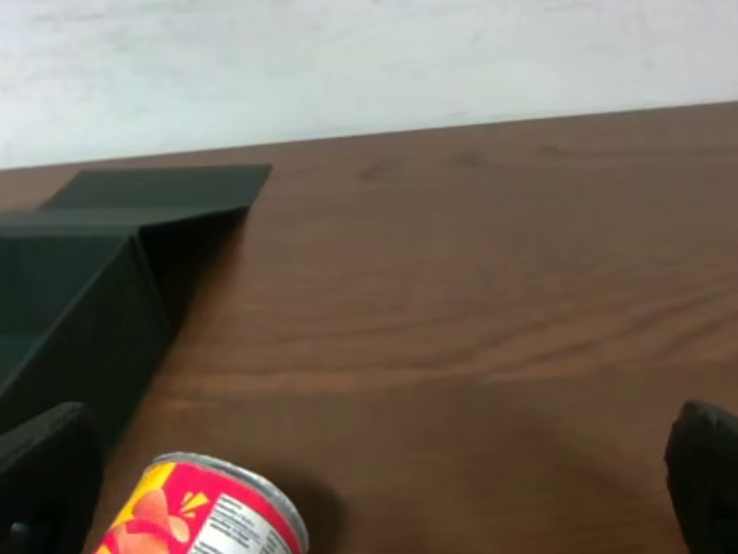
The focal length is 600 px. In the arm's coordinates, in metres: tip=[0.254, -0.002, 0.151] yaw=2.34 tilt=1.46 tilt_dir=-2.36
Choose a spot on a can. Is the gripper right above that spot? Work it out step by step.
Can: pixel (205, 514)
Going straight down, the gripper lands: below the picture
Offset right in the picture: about -0.066 m
Offset up in the picture: about 0.053 m
Picture right, in the arm's axes = (cos(yaw), sin(yaw)) = (cos(2.34), sin(2.34)) = (-0.696, 0.718)
Picture up, in the arm's axes = (-sin(yaw), cos(yaw)) = (-0.718, -0.696)
Move = offset right * picture right + offset up * picture up = -0.066 * (-0.696, 0.718) + 0.053 * (-0.718, -0.696) = (0.008, -0.084) m
Goal = tip + move = (0.254, -0.002) + (0.008, -0.084) = (0.262, -0.086) m
Length of the move = sqrt(0.008^2 + (-0.084)^2) = 0.084 m
Lined up (within 0.02 m)? 0.084 >= 0.02, so no
